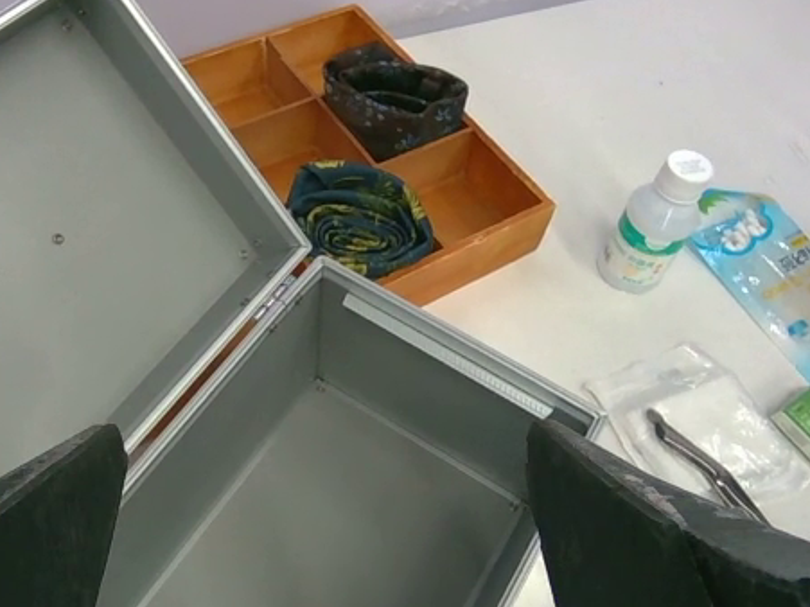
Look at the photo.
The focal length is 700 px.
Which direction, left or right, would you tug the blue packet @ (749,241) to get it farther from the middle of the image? Right
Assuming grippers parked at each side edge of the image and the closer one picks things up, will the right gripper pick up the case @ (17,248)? No
